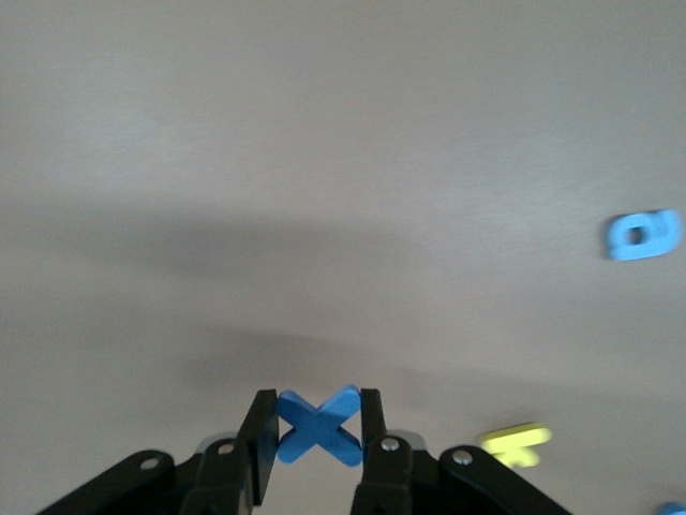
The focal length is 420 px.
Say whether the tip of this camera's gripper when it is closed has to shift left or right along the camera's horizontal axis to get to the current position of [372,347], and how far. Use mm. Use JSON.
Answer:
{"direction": "right", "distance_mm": 26}

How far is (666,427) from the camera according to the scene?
0.759 ft

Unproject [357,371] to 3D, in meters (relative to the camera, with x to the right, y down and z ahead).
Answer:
(0.007, 0.065, 0.241)

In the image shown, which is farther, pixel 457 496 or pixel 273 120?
pixel 273 120

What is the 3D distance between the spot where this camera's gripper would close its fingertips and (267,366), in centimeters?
8.9

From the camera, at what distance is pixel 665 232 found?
0.688 feet

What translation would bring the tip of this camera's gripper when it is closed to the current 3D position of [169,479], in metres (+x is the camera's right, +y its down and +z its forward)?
(-0.035, -0.002, -0.057)

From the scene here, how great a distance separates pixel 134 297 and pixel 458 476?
21.4 centimetres

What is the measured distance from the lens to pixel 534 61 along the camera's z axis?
21.8 centimetres

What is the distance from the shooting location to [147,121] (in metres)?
0.236

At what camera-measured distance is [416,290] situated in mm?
234

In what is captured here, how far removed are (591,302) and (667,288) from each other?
0.040 m

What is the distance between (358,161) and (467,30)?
0.090 m

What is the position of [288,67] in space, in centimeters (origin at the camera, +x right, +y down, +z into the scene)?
(-3.1, -10.6, 22.8)

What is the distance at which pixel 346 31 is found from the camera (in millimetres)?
224

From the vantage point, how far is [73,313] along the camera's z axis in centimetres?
25.1

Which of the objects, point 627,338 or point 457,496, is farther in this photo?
point 627,338

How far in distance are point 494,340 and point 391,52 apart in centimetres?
16.9

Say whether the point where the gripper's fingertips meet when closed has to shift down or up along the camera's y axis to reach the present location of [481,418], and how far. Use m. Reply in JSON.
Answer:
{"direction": "down", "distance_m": 0.033}

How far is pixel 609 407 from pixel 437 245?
0.134 meters

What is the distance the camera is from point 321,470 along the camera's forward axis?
24.9 cm

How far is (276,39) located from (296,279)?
0.134 metres

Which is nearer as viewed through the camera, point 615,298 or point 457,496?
point 457,496

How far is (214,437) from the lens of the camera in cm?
25.1

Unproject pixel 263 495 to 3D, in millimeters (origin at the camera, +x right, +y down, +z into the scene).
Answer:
(-26, 74, 129)
